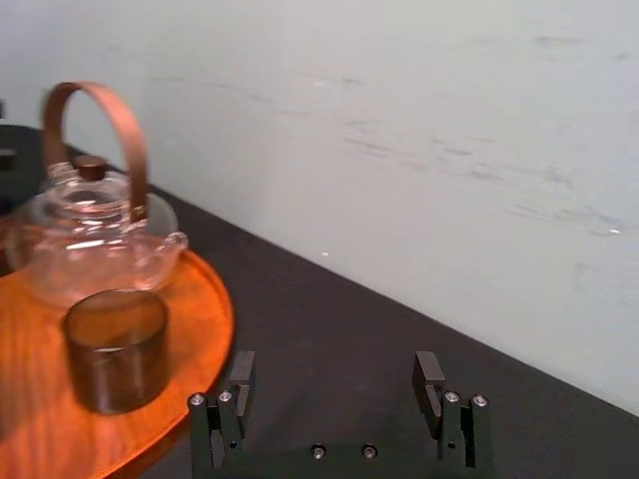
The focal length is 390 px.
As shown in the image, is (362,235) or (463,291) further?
(362,235)

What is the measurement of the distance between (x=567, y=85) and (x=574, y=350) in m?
0.24

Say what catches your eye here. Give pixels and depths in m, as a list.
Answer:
- wooden tray (202, 304): 0.386 m

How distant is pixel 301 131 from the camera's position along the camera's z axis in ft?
1.50

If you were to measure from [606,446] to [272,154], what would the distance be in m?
0.44

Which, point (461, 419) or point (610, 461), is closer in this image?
point (461, 419)

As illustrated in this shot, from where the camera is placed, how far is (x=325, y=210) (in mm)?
475

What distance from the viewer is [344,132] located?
42.8 cm

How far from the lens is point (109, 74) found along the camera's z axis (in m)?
0.61

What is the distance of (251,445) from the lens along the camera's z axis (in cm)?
26.8

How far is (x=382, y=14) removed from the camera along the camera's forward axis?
1.209 feet

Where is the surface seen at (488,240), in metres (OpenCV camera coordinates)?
(0.163, -0.004, 0.383)

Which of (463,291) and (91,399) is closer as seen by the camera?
(91,399)

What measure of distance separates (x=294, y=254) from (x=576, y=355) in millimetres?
328

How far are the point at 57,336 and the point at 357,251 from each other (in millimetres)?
308

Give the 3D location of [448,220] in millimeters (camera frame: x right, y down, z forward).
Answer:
(128, -26, 397)

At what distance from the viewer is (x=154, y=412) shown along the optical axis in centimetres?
27.4

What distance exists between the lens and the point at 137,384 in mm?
263
